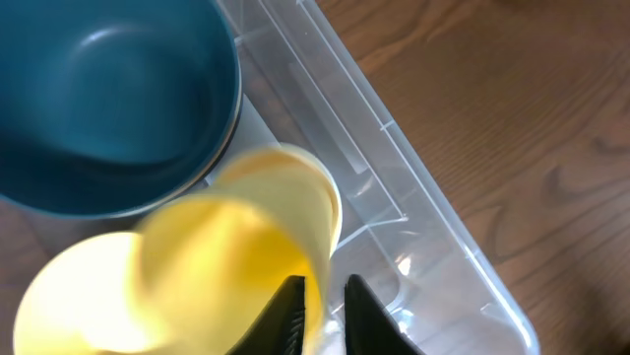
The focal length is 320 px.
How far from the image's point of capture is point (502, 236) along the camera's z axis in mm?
315

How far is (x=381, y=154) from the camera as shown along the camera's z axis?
0.185 m

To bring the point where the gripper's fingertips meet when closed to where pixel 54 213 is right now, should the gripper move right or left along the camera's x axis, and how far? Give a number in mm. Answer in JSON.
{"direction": "left", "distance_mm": 146}

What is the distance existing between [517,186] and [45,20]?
1.376 ft

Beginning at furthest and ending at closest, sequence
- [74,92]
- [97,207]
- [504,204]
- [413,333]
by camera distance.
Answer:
[504,204]
[413,333]
[74,92]
[97,207]

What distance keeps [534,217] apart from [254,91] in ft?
0.996

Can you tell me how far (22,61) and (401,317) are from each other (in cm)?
35.6

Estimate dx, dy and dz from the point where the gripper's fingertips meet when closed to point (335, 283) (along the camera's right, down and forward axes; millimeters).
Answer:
(17, 62, 194)

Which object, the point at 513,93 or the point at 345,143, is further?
the point at 513,93

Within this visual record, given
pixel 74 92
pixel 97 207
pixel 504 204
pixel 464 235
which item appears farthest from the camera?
pixel 504 204

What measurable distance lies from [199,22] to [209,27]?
0.012m

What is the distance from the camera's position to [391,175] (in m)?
0.189

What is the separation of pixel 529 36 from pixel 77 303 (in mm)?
481

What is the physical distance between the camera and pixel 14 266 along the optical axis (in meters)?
0.257

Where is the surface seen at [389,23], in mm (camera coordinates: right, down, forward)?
(72, -155, 318)

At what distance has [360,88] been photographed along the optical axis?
0.166 metres

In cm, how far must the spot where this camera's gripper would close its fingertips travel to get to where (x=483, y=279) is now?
11.6

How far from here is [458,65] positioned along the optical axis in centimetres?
32.5

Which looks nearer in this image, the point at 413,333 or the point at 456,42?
the point at 413,333

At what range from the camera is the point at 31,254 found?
0.259m

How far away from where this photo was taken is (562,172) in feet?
1.084

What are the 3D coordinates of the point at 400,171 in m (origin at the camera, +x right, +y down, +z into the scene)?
(0.045, -0.004, 0.176)

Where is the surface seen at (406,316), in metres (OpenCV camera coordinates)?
(0.082, 0.127, 0.294)

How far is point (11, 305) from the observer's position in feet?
0.834

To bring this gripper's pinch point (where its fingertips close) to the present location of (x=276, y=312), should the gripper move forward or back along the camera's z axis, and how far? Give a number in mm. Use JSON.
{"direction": "back", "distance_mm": 26}

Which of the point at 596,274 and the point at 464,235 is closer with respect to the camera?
the point at 464,235

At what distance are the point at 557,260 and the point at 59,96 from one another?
1.539 feet
